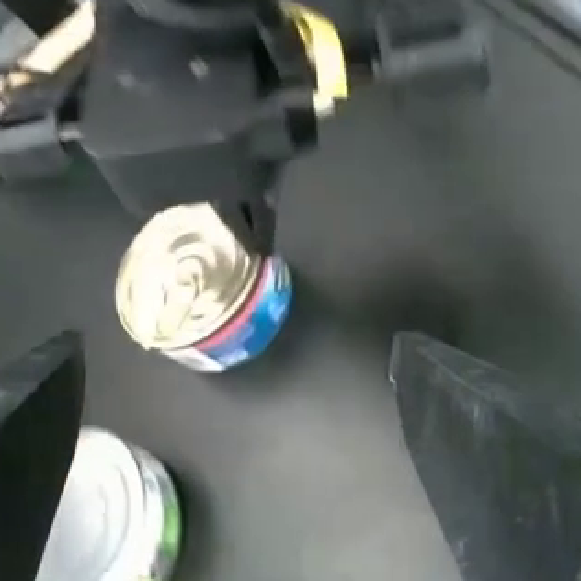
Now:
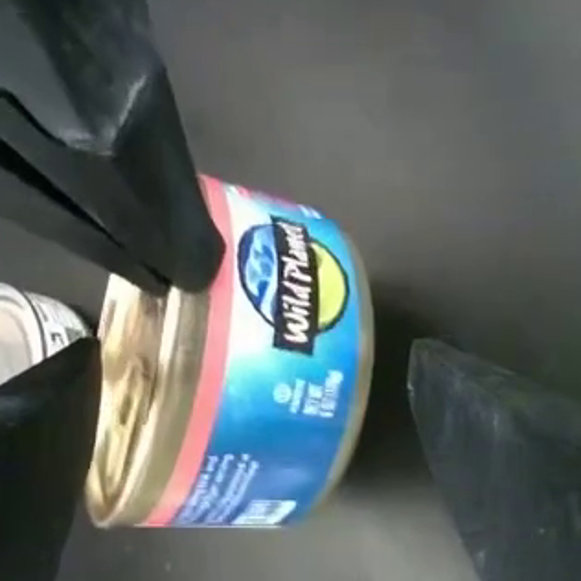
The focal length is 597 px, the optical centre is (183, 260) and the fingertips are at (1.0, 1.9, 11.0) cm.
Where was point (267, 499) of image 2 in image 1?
out of view
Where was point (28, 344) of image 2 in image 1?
[128, 494]
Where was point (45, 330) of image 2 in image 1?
[143, 476]
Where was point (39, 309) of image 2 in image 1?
[139, 459]
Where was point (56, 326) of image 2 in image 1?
[149, 473]
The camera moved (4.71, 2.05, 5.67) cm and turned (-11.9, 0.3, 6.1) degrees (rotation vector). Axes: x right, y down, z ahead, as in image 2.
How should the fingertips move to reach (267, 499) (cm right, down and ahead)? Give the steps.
In image 1: out of view, so can't triangulate
Depth ≈ 11.8 cm
Right of the camera = (x − centre x) × depth / focal length = (267 − 183) × 11.8 / 597 = 1.7 cm
Down from the camera = (y − centre y) × depth / focal length = (499 − 260) × 11.8 / 597 = 4.7 cm
From the fingertips = (right, down, depth) − fingertips = (1.7, 4.7, 11.8) − (1.0, 1.9, 11.0) = (0.7, 2.8, 0.8) cm
If I closed now, would that point be between the fingertips? no
